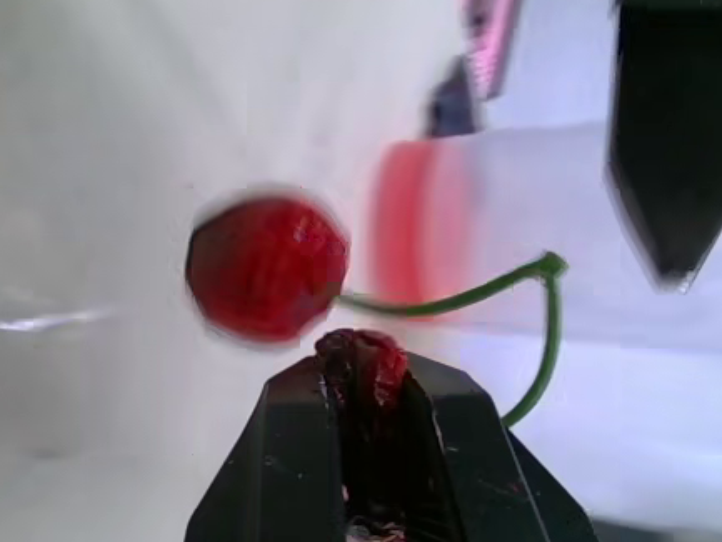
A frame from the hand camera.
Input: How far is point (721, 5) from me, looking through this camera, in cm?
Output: ~15.2cm.
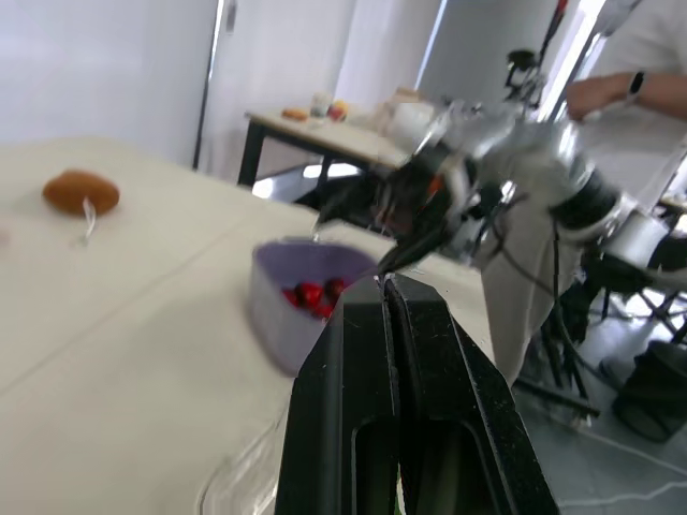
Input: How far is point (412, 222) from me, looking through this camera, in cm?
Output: ~33.5cm.
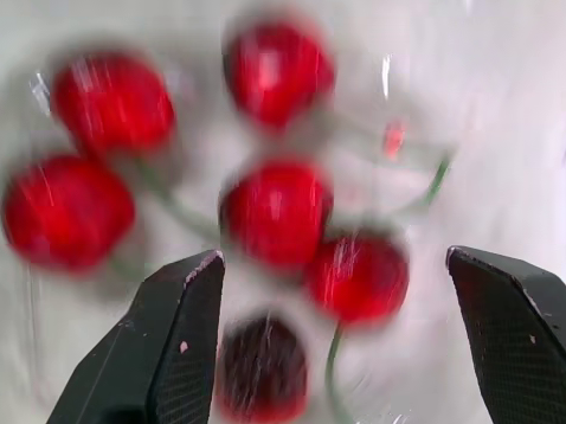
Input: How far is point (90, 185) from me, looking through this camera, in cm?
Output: ~11.7cm.
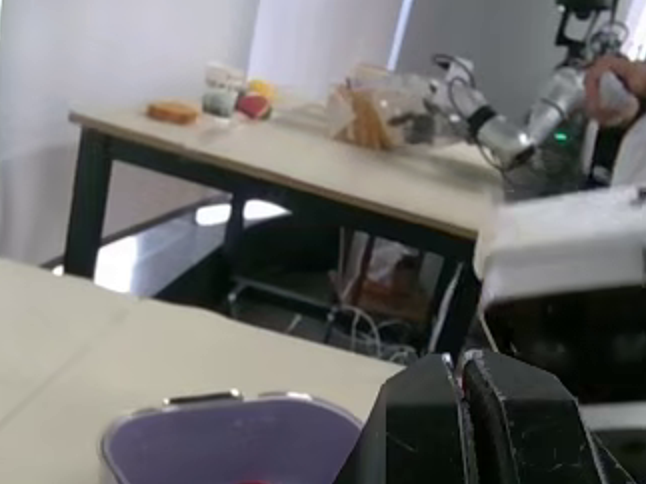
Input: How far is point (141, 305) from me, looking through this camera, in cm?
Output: ~72.3cm.
